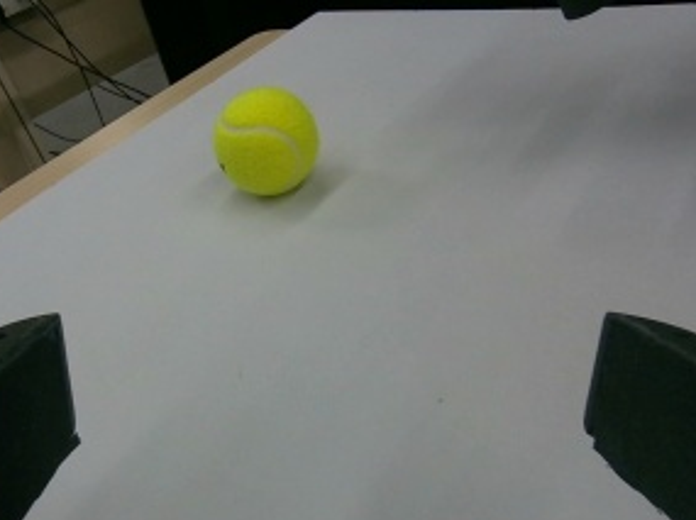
1. Width of the tennis ball please.
65mm
2. How far does the tennis ball lie from the point of view of this shot?
314mm
